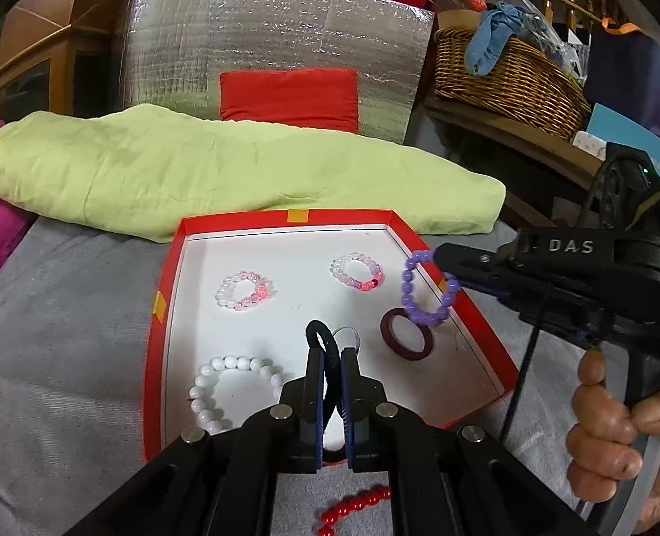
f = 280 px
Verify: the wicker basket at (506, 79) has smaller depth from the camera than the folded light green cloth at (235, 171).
Nope.
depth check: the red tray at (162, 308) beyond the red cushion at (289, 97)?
Nope.
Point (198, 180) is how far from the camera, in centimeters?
Close to 30 cm.
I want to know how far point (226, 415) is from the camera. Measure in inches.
Looks like 6 in.
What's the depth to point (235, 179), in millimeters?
It's 315 mm away.
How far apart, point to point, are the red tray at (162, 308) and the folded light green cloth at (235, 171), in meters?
Just about 0.20 m.
